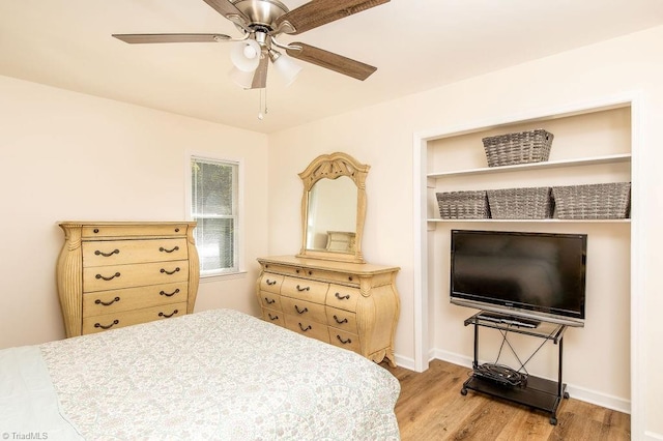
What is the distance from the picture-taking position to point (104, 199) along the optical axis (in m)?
3.38

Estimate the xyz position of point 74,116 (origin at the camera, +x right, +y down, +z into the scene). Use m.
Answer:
(-2.23, -0.90, 3.20)

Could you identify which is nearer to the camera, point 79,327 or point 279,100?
point 79,327

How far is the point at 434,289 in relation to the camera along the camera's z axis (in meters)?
3.47

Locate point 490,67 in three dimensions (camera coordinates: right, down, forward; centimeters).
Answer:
(117, -113, 273)

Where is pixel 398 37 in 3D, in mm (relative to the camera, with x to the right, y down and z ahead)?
(407, -1115, 2252)

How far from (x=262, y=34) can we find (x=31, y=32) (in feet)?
5.23

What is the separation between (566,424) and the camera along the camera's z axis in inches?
92.6

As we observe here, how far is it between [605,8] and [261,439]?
2606 mm

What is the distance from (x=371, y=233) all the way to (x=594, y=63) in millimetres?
2129

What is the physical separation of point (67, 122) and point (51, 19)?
135 centimetres

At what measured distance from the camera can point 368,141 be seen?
363 centimetres

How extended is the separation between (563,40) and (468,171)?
40.1 inches

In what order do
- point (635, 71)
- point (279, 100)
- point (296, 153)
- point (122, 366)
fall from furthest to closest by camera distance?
1. point (296, 153)
2. point (279, 100)
3. point (635, 71)
4. point (122, 366)

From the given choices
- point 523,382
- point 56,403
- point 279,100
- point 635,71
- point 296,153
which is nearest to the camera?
point 56,403

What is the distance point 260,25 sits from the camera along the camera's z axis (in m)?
1.62

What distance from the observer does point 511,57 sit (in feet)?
8.39

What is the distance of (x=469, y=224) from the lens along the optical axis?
321 centimetres

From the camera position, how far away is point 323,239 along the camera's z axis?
3971 millimetres

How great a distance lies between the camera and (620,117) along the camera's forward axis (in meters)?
2.48

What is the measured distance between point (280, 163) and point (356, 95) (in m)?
1.57

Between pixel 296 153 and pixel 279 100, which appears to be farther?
pixel 296 153
